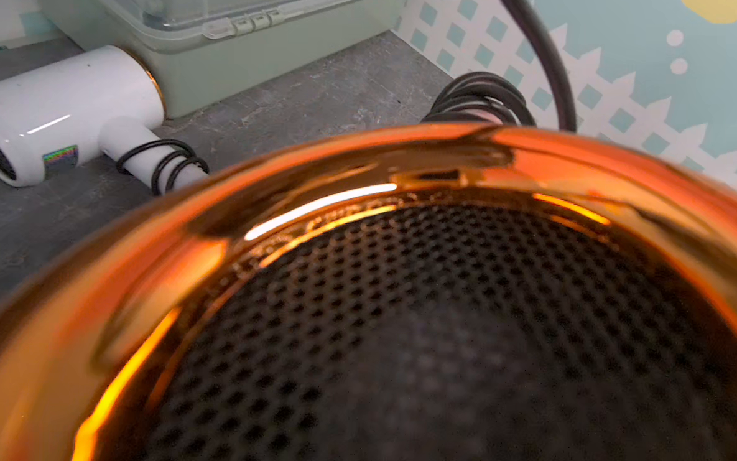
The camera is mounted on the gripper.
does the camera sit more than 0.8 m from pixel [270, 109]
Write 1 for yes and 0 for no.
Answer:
0
